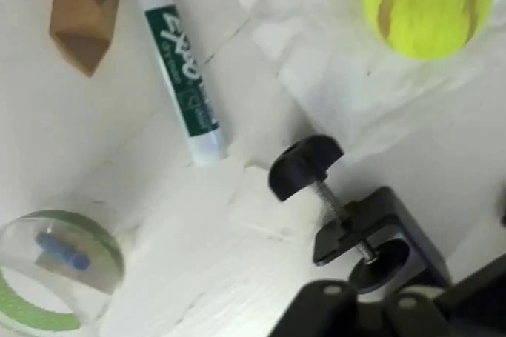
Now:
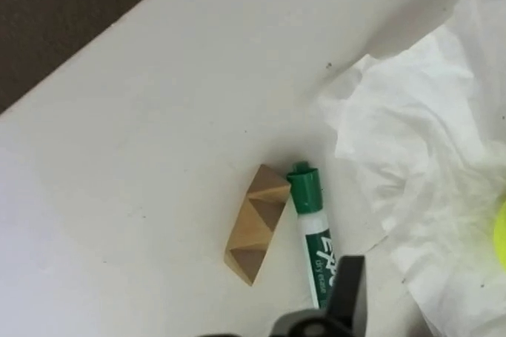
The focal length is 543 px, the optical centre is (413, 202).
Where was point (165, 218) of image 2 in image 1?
out of view
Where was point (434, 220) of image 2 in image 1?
out of view
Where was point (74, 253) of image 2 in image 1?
out of view
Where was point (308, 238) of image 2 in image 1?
[148, 15]
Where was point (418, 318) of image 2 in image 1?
[298, 114]
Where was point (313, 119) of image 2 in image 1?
out of view
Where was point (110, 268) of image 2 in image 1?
out of view
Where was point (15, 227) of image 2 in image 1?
out of view
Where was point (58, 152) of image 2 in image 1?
out of view
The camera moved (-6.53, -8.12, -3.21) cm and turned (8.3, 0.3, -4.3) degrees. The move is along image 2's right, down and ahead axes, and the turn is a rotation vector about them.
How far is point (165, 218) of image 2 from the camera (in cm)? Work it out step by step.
Match in image 1: out of view, so can't triangulate
Depth: about 30.8 cm
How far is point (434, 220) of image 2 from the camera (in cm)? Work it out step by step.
Match in image 1: out of view, so can't triangulate
Depth: about 32.0 cm
